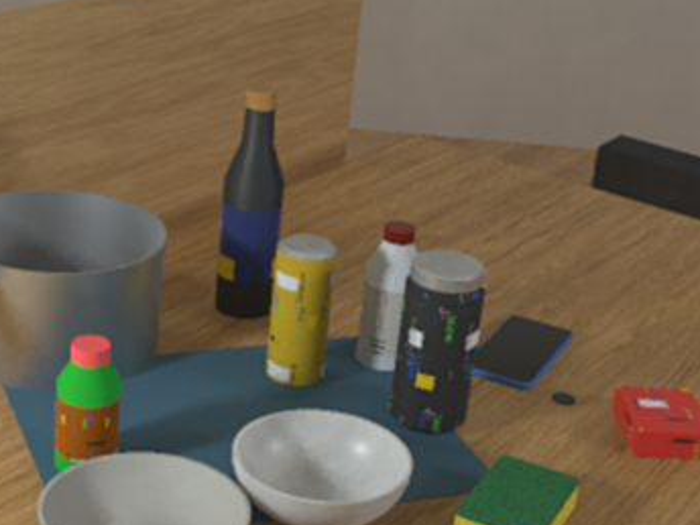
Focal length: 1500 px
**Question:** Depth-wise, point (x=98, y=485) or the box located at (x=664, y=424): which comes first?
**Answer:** Looks like point (x=98, y=485).

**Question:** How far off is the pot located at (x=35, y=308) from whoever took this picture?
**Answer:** It's roughly 1.3 meters from the lens.

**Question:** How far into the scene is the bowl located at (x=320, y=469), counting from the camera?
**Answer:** Roughly 1.2 meters from the viewpoint.

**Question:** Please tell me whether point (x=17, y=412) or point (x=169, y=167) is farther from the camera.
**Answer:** Probably point (x=169, y=167).

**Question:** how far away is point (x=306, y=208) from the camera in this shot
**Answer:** Somewhere near 1.8 meters.

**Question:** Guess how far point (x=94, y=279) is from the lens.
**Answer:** Close to 1.3 meters.

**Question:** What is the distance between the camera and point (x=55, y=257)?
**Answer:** It's about 1.5 meters away.

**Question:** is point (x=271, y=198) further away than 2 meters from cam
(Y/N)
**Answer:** N.

